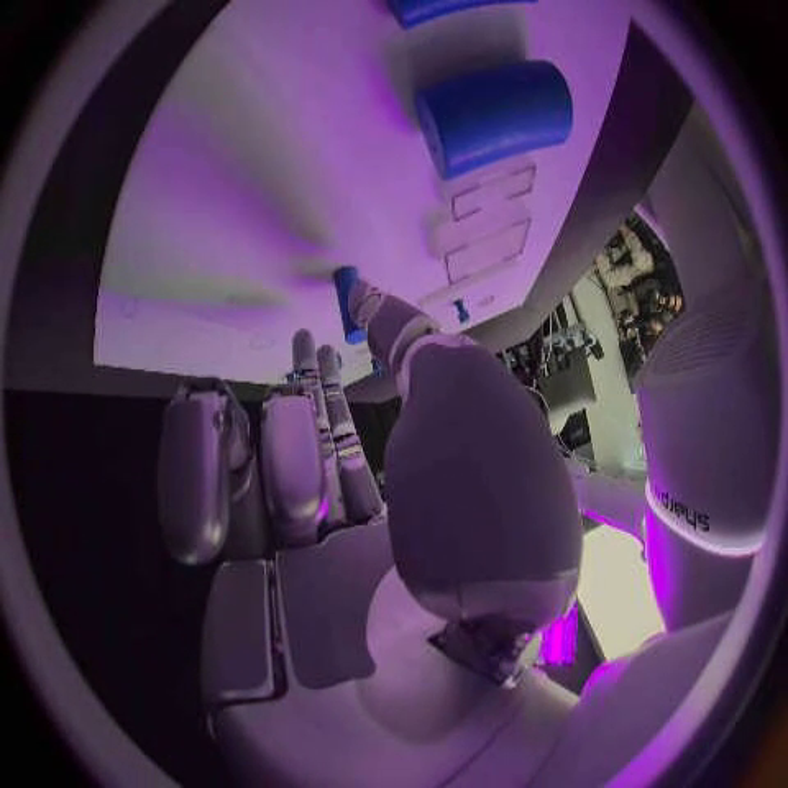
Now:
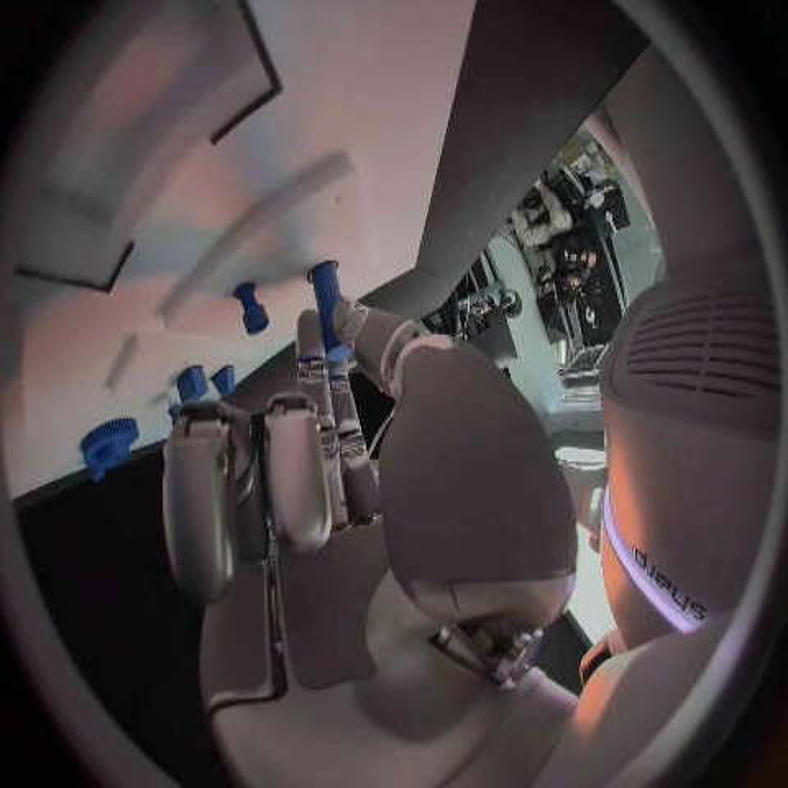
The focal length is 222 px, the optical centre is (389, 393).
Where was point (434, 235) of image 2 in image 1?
[537, 285]
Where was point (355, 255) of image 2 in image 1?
[500, 293]
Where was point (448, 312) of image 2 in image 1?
[535, 346]
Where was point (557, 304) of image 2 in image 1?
[640, 350]
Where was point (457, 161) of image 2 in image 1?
[554, 252]
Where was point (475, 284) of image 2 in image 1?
[558, 323]
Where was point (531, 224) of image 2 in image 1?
[614, 264]
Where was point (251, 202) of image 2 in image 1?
[485, 267]
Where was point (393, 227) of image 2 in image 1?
[520, 281]
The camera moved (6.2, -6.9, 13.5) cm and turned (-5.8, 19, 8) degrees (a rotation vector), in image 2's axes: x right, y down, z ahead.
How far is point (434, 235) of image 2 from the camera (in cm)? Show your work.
Same point in image 1: (537, 285)
Lens distortion: too large to triangulate
Depth by eye ≈ 18.5 cm
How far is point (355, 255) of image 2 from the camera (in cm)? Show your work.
Same point in image 1: (500, 293)
Lens distortion: too large to triangulate
Depth by eye ≈ 14.3 cm
